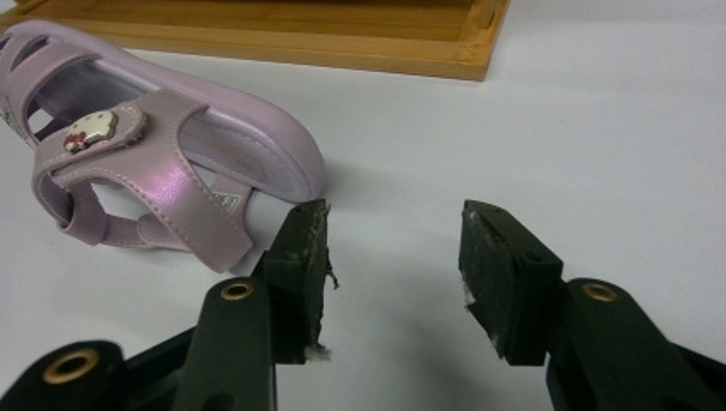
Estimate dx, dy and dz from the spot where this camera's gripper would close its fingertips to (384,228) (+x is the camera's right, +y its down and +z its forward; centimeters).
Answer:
(0.0, 0.3, 4.0)

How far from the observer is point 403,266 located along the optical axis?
0.464ft

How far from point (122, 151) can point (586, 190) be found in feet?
0.545

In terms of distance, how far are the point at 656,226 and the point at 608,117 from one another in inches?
2.33

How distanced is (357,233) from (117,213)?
0.123 meters

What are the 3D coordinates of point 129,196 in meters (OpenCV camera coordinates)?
(-0.119, -0.005, 0.189)

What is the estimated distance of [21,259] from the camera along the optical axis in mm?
175

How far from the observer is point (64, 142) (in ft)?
0.368

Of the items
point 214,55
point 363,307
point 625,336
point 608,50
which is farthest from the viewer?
point 214,55

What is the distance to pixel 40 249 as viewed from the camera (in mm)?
177

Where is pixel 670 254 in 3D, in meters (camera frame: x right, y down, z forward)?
(0.106, 0.017, 0.127)

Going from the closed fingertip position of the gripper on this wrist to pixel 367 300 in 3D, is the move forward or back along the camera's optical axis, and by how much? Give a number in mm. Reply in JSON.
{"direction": "forward", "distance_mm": 23}

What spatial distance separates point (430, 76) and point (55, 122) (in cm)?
21.0

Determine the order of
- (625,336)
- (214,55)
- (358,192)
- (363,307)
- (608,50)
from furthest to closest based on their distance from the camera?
1. (214,55)
2. (608,50)
3. (358,192)
4. (363,307)
5. (625,336)

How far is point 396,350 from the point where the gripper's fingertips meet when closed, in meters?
0.043

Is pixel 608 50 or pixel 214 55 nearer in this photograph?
pixel 608 50

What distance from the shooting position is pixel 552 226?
141 millimetres

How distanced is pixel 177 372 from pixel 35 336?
13.3 cm

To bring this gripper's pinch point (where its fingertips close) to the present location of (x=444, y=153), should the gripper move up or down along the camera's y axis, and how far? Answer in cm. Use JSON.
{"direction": "up", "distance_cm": 3.0}

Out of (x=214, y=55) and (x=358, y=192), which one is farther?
(x=214, y=55)

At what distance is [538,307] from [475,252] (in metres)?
0.022

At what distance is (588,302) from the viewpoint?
64 millimetres

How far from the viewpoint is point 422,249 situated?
5.68 inches

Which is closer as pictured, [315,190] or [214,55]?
[315,190]

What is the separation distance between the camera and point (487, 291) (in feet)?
0.273

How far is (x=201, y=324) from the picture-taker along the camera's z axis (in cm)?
6.1

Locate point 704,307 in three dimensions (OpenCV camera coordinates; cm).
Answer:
(10.7, 3.2, 11.6)
